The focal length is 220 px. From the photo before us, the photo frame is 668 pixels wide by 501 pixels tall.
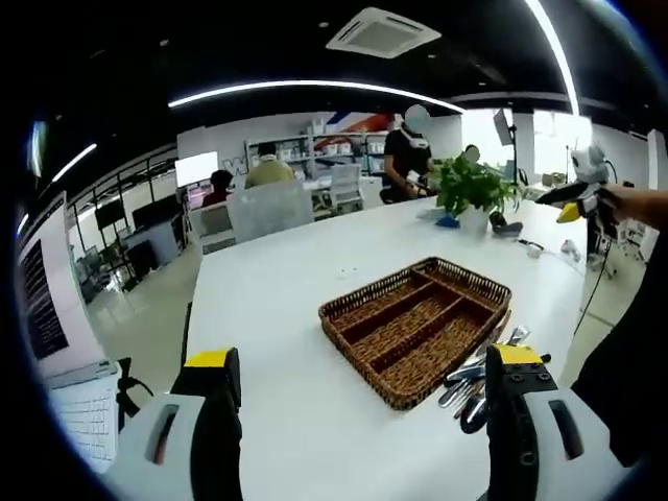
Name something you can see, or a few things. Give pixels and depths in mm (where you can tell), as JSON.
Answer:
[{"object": "potted green plant", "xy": [471, 188], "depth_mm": 718}, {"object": "white table", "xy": [303, 292], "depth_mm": 568}, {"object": "stand", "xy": [574, 199]}, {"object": "brown wicker cutlery tray", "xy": [415, 327]}]

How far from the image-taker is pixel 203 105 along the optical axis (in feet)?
9.429

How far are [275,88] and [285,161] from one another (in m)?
1.892

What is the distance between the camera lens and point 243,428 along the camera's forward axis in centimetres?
22.4

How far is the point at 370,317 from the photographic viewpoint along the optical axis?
401 mm

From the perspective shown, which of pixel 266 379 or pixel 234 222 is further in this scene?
pixel 234 222

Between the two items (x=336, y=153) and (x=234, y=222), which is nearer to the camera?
(x=234, y=222)

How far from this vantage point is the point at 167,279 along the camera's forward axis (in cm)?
252.8

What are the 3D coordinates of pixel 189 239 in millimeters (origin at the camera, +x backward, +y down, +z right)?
(-3910, -387, -3726)

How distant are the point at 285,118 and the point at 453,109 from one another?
14.241ft

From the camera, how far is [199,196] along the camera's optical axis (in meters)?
2.361

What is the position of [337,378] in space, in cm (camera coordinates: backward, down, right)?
(-32.4, 20.0, -3.0)

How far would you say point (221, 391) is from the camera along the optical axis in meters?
0.065

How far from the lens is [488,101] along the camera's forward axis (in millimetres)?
3725

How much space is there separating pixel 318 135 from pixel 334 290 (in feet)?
17.256

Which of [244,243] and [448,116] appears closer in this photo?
[244,243]

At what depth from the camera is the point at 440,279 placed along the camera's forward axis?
550mm

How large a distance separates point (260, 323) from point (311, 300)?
5.53 inches
